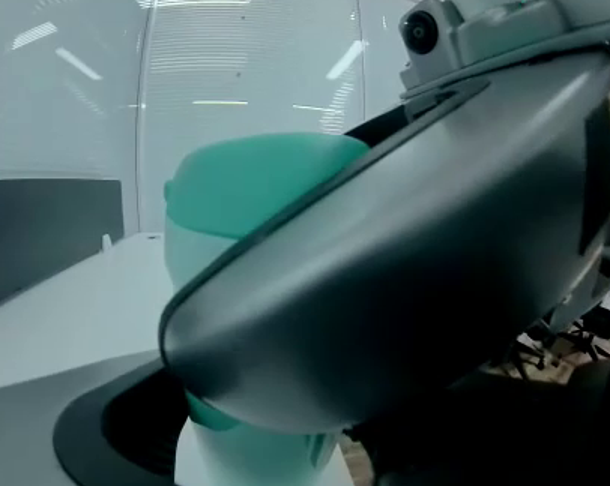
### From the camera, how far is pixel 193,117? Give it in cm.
92.0

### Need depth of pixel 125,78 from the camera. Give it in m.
0.663

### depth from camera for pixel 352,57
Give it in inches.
41.8

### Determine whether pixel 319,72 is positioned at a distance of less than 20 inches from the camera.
No.

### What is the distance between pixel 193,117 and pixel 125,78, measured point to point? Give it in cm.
36.6

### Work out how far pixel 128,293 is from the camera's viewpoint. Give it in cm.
38.2

